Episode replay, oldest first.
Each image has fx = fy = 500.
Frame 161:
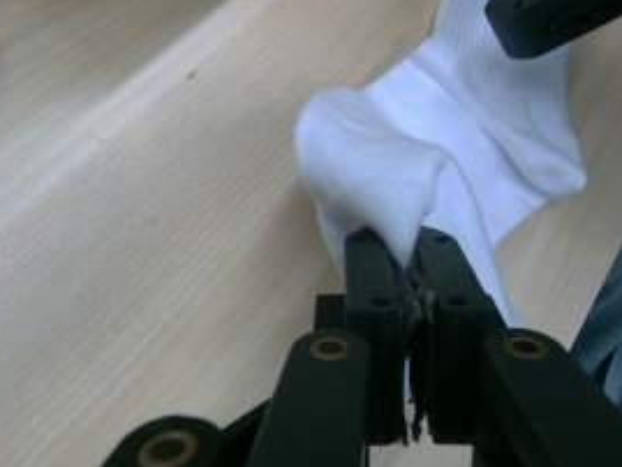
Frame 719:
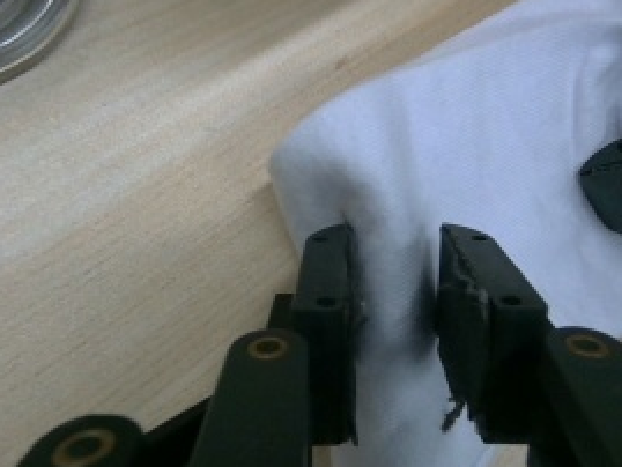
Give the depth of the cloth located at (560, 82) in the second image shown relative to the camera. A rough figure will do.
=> 11 centimetres, roughly.
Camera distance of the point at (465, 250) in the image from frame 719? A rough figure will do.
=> 8 centimetres, roughly.
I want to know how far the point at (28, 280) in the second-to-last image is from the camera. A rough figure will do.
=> Its depth is about 16 centimetres.
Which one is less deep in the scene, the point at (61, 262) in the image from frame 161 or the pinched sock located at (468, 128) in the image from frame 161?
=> Going with the point at (61, 262) in the image from frame 161.
